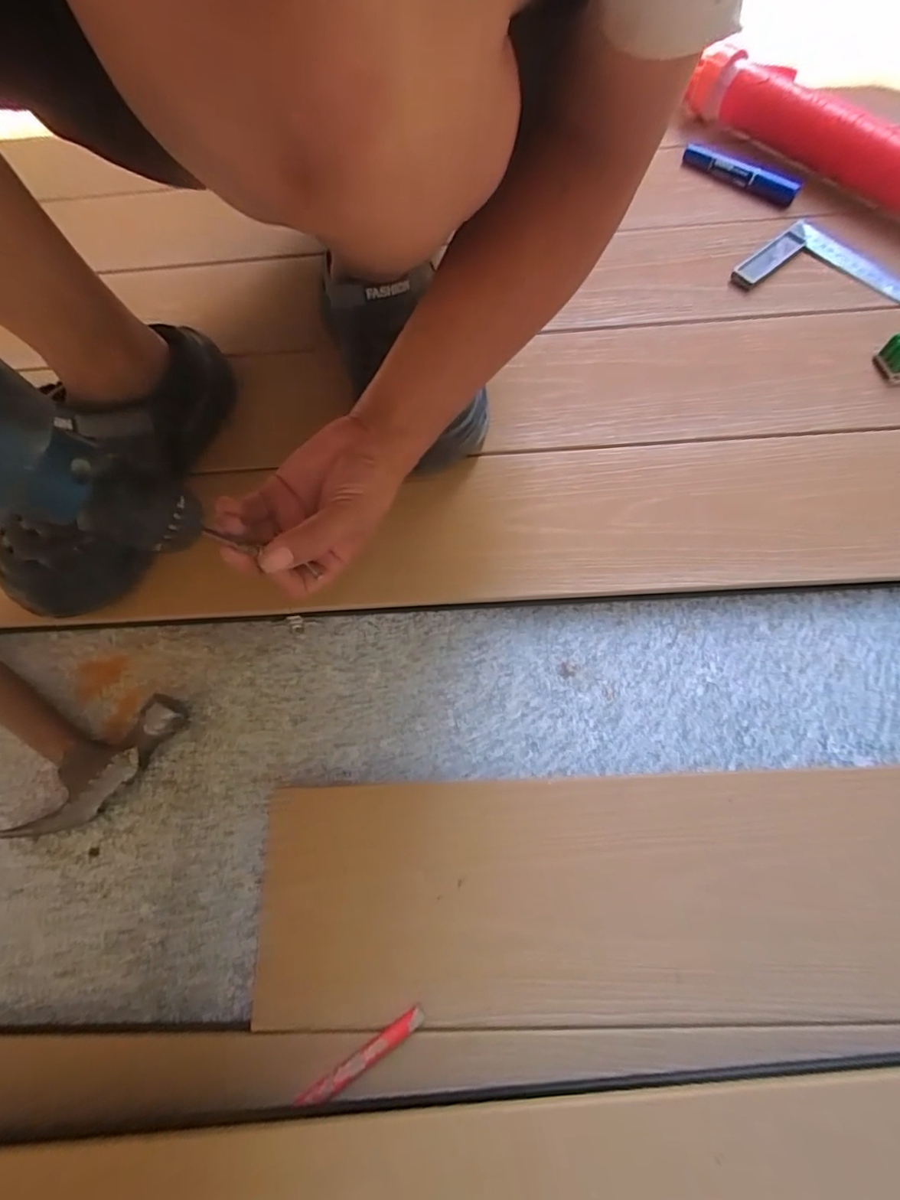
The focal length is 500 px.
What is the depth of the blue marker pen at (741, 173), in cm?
59.1
